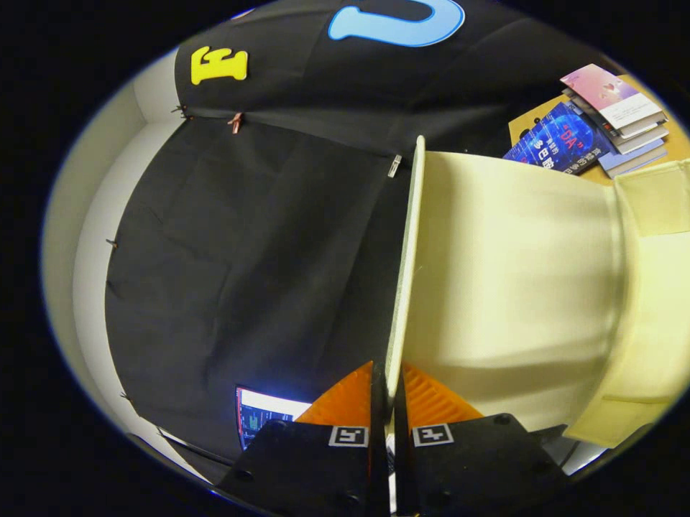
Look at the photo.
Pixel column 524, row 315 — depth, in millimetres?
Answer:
About 128 mm from the camera.
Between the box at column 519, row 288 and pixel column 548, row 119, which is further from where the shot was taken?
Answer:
Pixel column 548, row 119 is further.
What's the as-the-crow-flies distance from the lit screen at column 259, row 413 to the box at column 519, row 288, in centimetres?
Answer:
82.6 cm or so.
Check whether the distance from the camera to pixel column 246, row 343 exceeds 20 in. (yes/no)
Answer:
yes
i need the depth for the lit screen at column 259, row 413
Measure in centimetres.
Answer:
It's roughly 57.5 cm from the lens.
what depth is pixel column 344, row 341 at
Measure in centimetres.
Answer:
About 77.6 cm.
